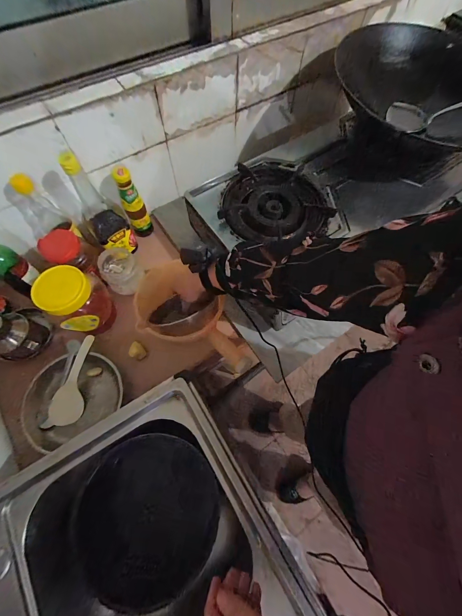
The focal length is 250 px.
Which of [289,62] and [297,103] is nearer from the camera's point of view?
[289,62]

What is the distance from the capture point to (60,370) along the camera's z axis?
0.527 m

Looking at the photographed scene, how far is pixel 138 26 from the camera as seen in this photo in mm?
525

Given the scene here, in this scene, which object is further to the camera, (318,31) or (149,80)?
(318,31)

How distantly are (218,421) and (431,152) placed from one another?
43.11 inches

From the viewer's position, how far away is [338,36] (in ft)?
2.011

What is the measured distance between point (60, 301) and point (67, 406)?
21.5 cm

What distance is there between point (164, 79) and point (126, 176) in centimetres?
19.7

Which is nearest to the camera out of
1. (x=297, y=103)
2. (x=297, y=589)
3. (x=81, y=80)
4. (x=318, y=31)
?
(x=297, y=589)

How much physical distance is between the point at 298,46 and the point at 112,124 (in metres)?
0.468

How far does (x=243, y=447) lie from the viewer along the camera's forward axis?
104.9cm

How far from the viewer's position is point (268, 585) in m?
0.396

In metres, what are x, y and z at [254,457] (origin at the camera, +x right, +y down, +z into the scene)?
(0.095, 0.610, 1.034)

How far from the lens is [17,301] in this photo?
0.599m

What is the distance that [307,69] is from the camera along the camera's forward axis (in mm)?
642

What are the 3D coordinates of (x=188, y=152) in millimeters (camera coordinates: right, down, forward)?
(-107, -393, 642)

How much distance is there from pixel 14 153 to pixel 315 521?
54.82 inches

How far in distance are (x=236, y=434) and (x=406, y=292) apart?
1039 mm

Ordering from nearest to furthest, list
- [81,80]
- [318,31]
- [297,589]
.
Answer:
[297,589] → [81,80] → [318,31]

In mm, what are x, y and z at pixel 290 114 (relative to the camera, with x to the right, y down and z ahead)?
(174, -564, 736)

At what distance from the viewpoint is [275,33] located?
55.9cm

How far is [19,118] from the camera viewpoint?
1.426 feet

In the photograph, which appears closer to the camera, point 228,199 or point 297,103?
point 228,199
